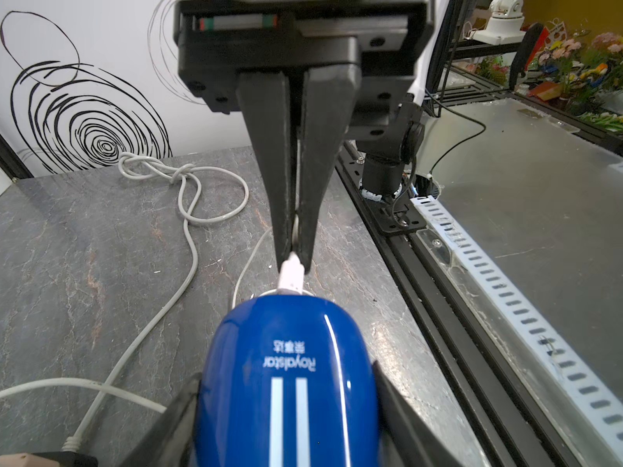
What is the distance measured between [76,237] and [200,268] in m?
0.247

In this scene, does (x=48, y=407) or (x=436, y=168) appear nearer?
(x=48, y=407)

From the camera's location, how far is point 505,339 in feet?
0.966

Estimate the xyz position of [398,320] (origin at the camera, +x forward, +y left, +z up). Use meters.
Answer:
(0.312, -0.098, -0.094)

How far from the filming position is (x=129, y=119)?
57.2 centimetres

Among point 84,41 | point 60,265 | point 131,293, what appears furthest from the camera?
point 84,41

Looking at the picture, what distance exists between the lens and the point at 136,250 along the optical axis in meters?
0.386

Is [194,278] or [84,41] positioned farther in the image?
[84,41]

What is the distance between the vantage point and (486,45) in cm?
103.5

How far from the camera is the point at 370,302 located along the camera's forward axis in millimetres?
328

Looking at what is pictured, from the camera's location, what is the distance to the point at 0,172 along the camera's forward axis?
52.4cm

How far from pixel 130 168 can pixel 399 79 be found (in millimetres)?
563

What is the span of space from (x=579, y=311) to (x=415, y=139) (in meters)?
0.260

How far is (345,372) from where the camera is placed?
78mm

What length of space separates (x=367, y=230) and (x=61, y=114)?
0.699 m

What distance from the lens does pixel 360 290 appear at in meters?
0.339

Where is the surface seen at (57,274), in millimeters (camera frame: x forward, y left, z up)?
(354, 378, -57)
